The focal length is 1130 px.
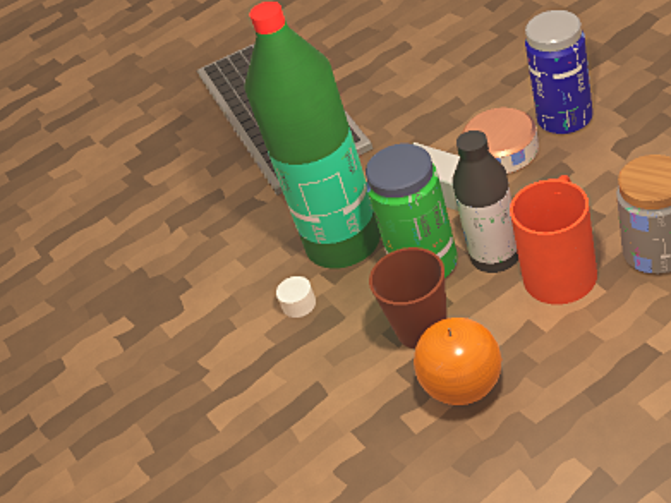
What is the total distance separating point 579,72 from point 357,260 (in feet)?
1.051

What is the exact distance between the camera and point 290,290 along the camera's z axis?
120.1cm

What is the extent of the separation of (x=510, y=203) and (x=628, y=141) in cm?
21.8

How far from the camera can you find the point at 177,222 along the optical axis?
136.0cm

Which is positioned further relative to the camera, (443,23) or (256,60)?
(443,23)

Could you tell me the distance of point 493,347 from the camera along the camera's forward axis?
1.043 metres

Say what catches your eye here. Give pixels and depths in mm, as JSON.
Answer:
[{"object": "jar", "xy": [411, 203], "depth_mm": 1102}, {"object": "can", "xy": [508, 136], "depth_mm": 1270}, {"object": "mug", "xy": [560, 253], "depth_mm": 1078}, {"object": "bottle", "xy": [484, 205], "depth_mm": 1112}]

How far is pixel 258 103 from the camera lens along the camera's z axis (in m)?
1.092

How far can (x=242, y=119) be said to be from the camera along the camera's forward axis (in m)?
1.443

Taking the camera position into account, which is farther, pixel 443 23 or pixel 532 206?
pixel 443 23

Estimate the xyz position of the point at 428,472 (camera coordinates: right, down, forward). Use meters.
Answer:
(0.084, 0.201, 1.033)

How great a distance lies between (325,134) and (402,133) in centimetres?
27.5

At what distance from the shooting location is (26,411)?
1.207 meters

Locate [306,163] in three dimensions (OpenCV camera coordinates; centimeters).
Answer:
(-2.9, -8.8, 113.3)

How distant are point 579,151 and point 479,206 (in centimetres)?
22.1

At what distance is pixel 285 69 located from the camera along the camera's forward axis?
1.070 meters

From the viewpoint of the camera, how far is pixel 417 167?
110.3cm
